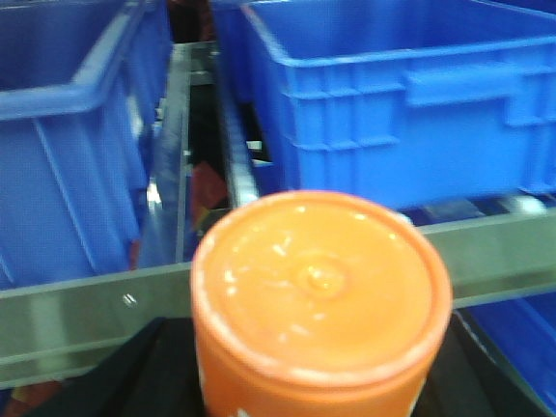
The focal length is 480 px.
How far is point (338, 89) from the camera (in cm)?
41.0
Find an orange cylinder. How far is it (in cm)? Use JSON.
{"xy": [322, 299], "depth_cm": 8.5}
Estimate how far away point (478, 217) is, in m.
0.495
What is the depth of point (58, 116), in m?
0.334
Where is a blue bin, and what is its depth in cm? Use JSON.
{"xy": [402, 103], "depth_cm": 42.6}
